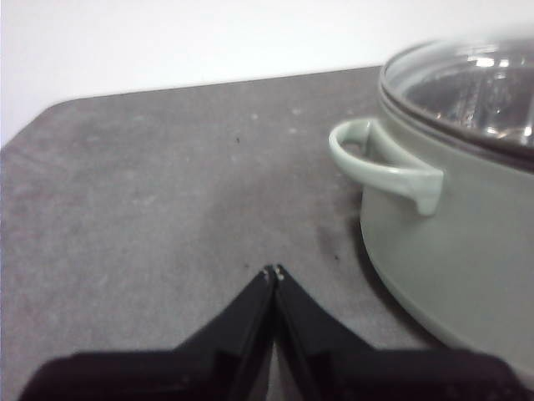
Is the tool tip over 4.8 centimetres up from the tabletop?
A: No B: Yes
B
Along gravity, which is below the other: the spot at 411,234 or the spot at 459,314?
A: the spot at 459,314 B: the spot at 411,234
A
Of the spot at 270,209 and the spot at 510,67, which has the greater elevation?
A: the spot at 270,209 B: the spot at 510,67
B
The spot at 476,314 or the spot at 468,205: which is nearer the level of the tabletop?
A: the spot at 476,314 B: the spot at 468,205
A
